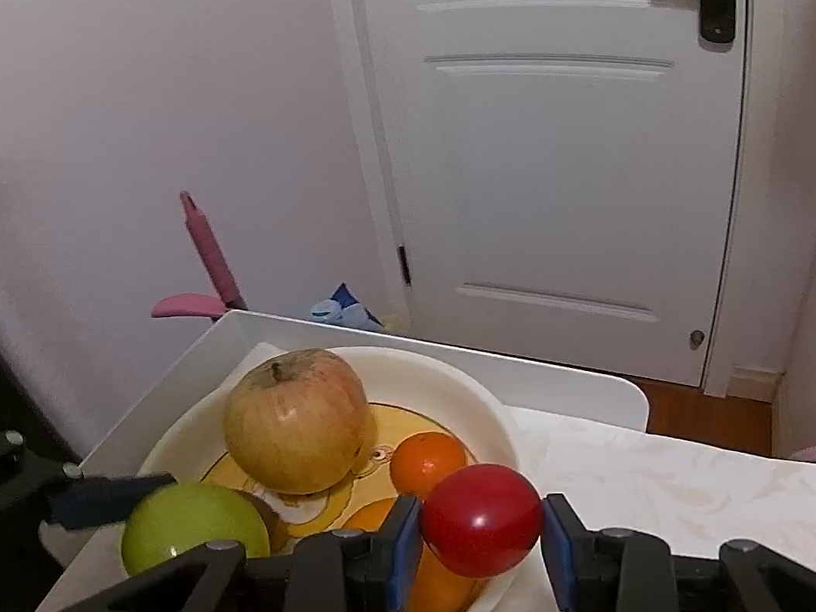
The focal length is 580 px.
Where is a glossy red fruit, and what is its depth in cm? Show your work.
Location: (479, 521)
Edge pixels: (437, 555), (529, 483)
Apparent span = √((529 - 437)² + (555 - 483)²) = 117 px
True span ≈ 2.8 cm
Depth = focal length × true span / apparent span = 580 × 2.8 / 117 = 13.9 cm
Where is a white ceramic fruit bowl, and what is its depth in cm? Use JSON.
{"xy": [424, 386], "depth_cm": 30.6}
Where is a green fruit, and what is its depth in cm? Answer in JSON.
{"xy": [185, 514], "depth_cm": 16.6}
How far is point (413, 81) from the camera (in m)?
1.078
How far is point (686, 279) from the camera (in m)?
1.164
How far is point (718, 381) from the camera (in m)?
1.299
